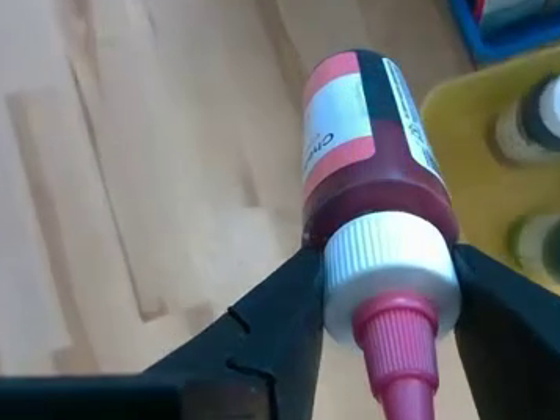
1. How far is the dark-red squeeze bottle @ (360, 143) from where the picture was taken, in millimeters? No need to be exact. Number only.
112
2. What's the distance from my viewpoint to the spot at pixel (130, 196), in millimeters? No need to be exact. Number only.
316
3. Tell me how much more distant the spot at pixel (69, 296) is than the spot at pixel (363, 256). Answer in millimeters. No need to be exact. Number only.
230
